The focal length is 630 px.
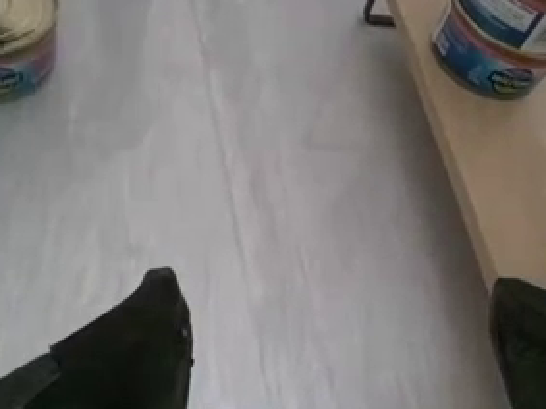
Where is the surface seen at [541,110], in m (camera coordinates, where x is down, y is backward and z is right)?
(-0.064, -0.417, 0.183)

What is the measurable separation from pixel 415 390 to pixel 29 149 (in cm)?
25.5

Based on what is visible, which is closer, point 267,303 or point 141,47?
point 267,303

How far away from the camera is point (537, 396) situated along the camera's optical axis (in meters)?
0.09

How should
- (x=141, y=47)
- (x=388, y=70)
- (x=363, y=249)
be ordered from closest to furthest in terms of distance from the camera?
(x=363, y=249)
(x=141, y=47)
(x=388, y=70)

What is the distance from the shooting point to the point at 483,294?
38.0 cm

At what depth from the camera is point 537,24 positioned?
35.3 cm

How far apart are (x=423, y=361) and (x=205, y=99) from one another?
0.21 metres

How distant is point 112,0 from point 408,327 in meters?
0.30

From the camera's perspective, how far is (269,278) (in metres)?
0.35

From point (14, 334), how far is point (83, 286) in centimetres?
4.0

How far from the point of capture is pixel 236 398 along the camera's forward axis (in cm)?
31.3

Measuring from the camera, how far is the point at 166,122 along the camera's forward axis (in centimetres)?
39.7

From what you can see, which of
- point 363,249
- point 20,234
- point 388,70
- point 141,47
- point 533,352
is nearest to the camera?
point 533,352

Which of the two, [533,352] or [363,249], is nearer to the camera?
[533,352]

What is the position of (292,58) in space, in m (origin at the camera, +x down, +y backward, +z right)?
(-0.107, -0.458, 0.015)

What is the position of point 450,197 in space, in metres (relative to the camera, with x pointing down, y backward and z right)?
(-0.005, -0.416, 0.120)

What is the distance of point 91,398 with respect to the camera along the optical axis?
2.54 inches

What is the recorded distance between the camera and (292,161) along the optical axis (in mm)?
404

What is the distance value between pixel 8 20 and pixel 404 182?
0.26 metres

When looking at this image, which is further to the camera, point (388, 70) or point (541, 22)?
point (388, 70)

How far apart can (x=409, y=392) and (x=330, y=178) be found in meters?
0.14

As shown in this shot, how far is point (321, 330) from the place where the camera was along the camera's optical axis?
344 millimetres
